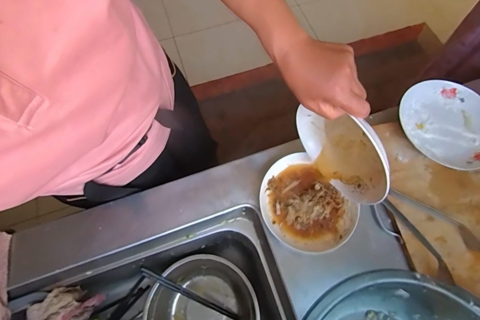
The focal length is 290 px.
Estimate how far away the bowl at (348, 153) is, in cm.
43.6
